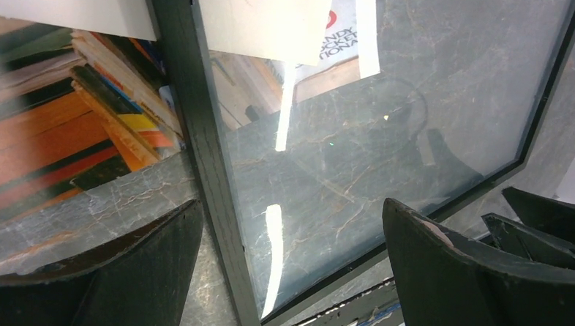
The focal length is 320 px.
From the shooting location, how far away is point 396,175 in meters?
0.297

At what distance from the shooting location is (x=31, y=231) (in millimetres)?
153

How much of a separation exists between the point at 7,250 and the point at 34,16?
0.352ft

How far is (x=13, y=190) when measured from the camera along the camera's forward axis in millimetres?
141

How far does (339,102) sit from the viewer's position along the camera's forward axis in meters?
0.220

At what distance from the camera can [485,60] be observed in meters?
0.293

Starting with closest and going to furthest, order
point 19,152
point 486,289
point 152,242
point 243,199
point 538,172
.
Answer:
point 486,289 < point 152,242 < point 19,152 < point 243,199 < point 538,172

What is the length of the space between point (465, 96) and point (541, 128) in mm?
242

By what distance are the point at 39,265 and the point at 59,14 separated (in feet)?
0.399

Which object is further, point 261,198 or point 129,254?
point 261,198

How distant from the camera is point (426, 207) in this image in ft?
1.175

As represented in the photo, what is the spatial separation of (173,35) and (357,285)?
312 mm

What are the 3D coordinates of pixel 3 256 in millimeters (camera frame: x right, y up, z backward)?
(-134, -44, -151)

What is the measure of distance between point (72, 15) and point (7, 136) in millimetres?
56

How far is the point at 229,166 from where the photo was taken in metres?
0.194

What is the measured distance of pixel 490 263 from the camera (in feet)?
0.237

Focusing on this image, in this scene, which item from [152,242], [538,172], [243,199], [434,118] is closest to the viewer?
[152,242]

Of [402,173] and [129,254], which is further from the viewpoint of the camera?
[402,173]

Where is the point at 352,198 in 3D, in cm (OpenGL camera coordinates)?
(5.8, -3.2, -27.6)

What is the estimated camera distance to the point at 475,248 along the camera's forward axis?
84 millimetres

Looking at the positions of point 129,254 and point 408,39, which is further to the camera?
point 408,39

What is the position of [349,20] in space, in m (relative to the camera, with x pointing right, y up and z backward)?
(0.038, 0.088, -0.195)

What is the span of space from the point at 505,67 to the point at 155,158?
0.344 m
